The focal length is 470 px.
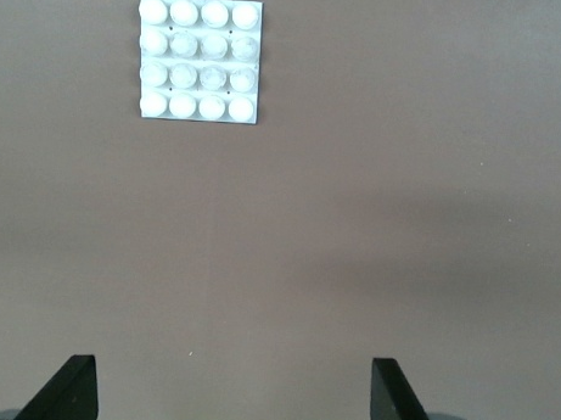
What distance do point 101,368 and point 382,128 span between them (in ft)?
1.526

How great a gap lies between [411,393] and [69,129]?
1.651ft

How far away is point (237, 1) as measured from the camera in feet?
1.596

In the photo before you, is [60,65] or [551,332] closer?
[60,65]

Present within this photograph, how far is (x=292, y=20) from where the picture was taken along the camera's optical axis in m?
0.496

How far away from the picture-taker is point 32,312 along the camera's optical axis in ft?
1.927

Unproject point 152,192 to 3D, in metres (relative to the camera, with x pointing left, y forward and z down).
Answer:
(0.149, 0.547, -0.020)

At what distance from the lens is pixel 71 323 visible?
0.592 m

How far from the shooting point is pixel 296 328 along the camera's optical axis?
1.962 ft

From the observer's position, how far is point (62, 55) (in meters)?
0.502

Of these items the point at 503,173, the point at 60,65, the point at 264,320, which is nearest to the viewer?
the point at 60,65

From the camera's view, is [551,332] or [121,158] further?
[551,332]

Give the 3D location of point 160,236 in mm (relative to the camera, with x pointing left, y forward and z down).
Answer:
(144, 562, 32)

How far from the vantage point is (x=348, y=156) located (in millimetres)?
538

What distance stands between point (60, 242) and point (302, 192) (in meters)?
0.298

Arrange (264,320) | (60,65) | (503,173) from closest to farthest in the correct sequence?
(60,65) → (503,173) → (264,320)

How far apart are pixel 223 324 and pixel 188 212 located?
0.152 meters

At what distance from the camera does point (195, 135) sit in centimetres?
52.9

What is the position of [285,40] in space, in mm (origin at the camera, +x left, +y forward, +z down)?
(-5, 502, -182)

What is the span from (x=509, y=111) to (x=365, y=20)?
0.628 ft

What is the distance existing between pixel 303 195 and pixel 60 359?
38.2 cm

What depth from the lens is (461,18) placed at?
498 millimetres

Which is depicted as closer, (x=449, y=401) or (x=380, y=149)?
(x=380, y=149)
